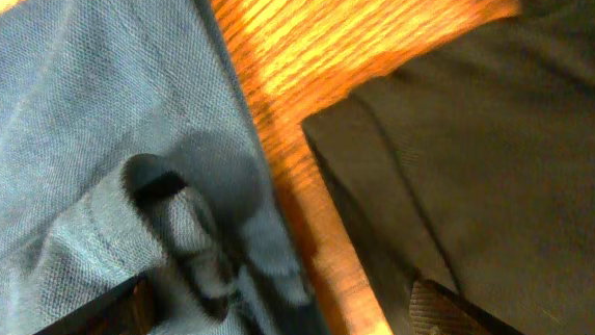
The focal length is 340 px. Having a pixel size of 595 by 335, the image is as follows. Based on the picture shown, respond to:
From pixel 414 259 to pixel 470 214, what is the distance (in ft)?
0.07

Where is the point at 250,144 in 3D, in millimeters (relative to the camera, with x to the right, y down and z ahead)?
(-15, -7, 104)

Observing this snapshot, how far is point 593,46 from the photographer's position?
3.46 inches

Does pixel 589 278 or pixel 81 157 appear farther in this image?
pixel 81 157

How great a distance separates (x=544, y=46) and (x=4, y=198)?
18.2 cm

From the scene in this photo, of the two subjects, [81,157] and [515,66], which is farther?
[81,157]

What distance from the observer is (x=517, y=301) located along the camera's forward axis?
0.10m

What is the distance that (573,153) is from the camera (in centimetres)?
9.1

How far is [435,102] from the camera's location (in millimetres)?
93

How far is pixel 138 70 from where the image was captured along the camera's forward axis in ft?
0.34

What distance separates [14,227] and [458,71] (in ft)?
0.52

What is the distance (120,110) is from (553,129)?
129mm

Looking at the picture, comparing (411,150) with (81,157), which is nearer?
(411,150)

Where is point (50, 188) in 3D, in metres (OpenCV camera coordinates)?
(-0.089, 0.008, 0.116)

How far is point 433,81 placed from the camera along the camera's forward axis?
94 mm

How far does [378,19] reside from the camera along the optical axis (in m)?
0.10

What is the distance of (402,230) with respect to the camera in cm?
9.9

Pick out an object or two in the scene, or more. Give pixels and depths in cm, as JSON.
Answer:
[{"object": "shirt", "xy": [178, 234], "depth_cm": 9.0}]
